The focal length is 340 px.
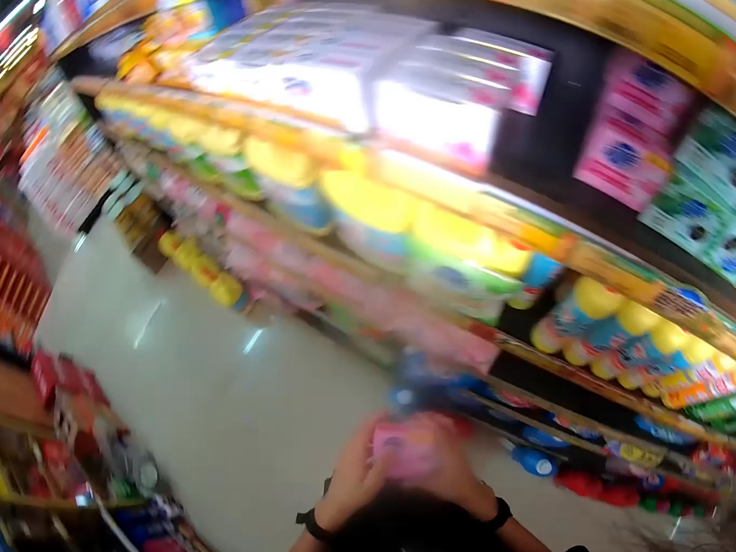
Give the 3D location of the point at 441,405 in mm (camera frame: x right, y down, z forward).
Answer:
(264, 489, 1163)

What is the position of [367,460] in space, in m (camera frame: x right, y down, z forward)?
(-0.007, 0.225, 0.365)

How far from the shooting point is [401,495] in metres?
0.347

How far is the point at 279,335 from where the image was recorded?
5.819ft

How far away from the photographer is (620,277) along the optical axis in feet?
0.731

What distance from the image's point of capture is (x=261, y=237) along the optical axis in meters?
0.915

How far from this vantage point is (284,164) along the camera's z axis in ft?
1.503

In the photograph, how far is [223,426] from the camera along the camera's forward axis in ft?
6.093

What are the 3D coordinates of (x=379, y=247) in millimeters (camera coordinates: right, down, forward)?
(16, -41, 482)

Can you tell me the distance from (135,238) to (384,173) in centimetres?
197.3

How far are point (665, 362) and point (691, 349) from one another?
0.048m

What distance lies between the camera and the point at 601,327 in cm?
32.9

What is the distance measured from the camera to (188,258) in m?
1.682

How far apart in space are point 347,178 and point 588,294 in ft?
1.043

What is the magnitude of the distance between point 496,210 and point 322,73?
0.195 m

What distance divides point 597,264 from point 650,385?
372mm

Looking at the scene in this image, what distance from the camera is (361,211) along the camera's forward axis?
43.2 cm
